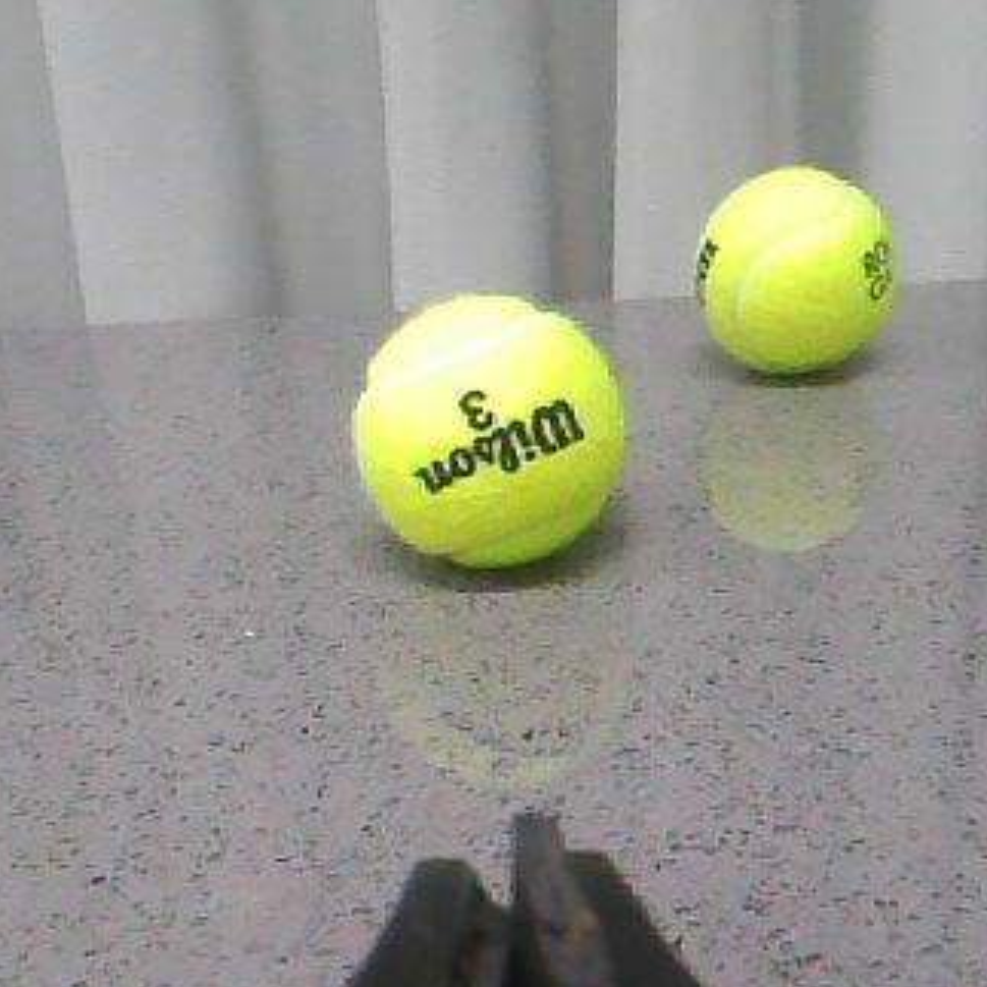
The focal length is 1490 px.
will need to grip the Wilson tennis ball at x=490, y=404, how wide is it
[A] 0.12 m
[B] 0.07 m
B
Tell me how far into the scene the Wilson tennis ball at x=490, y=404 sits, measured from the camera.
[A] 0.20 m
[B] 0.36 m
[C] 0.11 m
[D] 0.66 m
B
